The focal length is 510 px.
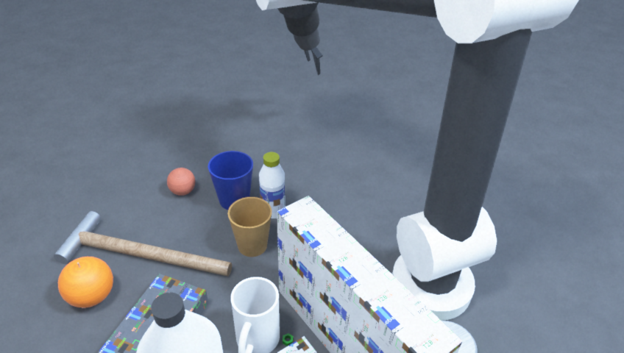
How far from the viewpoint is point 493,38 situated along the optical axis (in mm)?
558

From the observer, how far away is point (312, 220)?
734 millimetres

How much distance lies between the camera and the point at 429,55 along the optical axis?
5.075 ft

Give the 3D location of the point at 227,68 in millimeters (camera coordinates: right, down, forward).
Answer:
(-244, -310, 1453)

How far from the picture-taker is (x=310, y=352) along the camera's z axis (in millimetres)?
760

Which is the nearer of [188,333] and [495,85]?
[188,333]

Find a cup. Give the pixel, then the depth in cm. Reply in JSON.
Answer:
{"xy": [229, 170], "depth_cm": 103.4}

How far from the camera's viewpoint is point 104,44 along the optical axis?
154.5cm

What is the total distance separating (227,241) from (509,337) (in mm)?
518

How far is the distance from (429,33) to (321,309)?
1.189m

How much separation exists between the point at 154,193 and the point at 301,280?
0.435m

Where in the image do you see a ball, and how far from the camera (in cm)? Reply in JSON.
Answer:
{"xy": [181, 181], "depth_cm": 101.4}

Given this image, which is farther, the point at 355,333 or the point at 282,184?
the point at 282,184

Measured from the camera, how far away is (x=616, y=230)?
1.008 m

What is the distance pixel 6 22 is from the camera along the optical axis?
64.63 inches

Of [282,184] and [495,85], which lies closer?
[495,85]

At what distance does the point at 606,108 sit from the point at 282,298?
1.039 metres

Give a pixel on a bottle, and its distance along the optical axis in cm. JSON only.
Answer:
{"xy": [272, 182], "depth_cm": 94.5}

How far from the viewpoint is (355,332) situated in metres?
0.686

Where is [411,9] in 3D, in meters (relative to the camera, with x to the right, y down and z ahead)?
(0.126, -0.212, 0.641)
